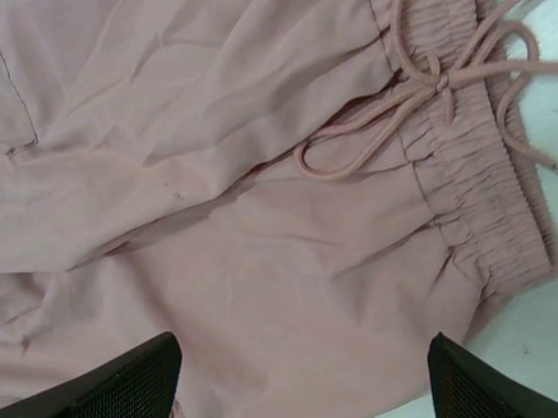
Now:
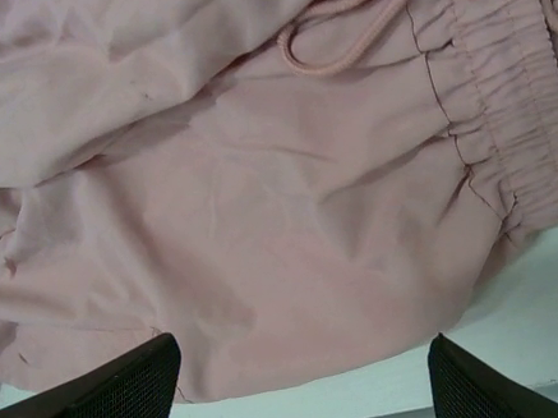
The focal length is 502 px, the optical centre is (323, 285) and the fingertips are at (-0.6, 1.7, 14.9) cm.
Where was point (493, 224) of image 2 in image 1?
[474, 293]
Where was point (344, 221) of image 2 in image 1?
[351, 294]
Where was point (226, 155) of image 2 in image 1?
[245, 242]
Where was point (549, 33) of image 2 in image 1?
[506, 149]
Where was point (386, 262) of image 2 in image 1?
[387, 327]
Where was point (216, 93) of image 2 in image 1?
[237, 192]
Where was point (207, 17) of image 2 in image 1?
[239, 136]
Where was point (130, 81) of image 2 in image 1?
[164, 183]
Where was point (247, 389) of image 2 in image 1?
out of view
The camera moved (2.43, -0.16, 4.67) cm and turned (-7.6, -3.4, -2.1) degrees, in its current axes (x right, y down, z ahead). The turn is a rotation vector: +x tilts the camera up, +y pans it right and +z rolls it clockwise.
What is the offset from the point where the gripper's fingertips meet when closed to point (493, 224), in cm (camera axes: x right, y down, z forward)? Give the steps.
Same point in image 1: (474, 293)
Lens distortion: small
Corrected for the turn = (474, 293) rotated by (7.6, 3.4, 2.1) degrees = (509, 232)
Shift in x = 509 - 493 = 16 px
Pixels from centre = 509 - 323 = 186 px
Depth = (focal length × move right - pixels from centre × move ahead) / shift = (502 × 2.43 - 186 × 4.67) / 16 = (1219.86 - 868.62) / 16 = 351.24 / 16 = 22.0 cm
Right of the camera = (x - centre x) × depth / focal length = (493 - 323) × 22.0 / 502 = 7.5 cm
Down from the camera = (y - centre y) × depth / focal length = (224 - 285) × 22.0 / 502 = -2.7 cm
Offset = (right, down, depth) - fingertips = (7.5, -2.7, 22.0) - (-0.6, 1.7, 14.9) = (8.1, -4.4, 7.1) cm
Would the fingertips close on that exact spot? no
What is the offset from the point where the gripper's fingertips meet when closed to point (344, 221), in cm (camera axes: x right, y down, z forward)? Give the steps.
Same point in image 1: (351, 294)
Lens distortion: small
Corrected for the turn = (351, 294) rotated by (7.6, 3.4, 2.1) degrees = (382, 229)
Shift in x = 382 - 344 = 38 px
Pixels from centre = 382 - 323 = 59 px
Depth = (focal length × move right - pixels from centre × move ahead) / shift = (502 × 2.43 - 59 × 4.67) / 38 = (1219.86 - 275.53) / 38 = 944.33 / 38 = 24.9 cm
Right of the camera = (x - centre x) × depth / focal length = (344 - 323) × 24.9 / 502 = 1.0 cm
Down from the camera = (y - centre y) × depth / focal length = (221 - 285) × 24.9 / 502 = -3.2 cm
Offset = (right, down, depth) - fingertips = (1.0, -3.2, 24.9) - (-0.6, 1.7, 14.9) = (1.6, -4.9, 10.0) cm
Would the fingertips close on that exact spot? no
